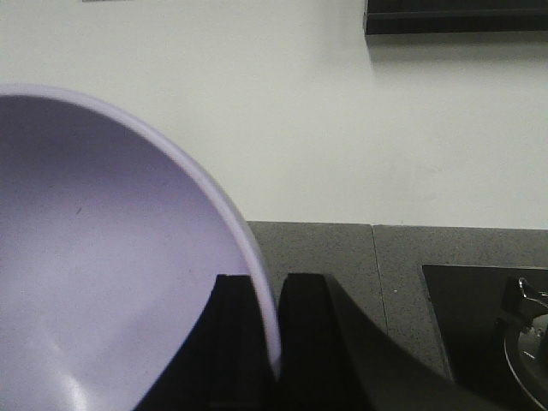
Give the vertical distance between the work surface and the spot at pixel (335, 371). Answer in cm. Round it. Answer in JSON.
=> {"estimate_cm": 33}
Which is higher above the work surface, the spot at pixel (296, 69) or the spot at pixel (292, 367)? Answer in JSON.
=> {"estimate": "spot at pixel (292, 367)"}
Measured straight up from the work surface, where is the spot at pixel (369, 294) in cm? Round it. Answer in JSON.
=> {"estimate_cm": 0}
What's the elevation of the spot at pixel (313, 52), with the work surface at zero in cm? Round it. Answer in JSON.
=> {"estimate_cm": 27}
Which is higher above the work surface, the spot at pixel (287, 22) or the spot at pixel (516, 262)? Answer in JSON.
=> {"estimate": "spot at pixel (287, 22)"}
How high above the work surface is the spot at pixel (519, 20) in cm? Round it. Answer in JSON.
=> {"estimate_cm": 31}
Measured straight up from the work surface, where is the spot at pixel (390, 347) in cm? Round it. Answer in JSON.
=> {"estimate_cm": 33}
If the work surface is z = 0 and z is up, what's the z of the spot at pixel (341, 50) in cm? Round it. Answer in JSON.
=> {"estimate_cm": 27}
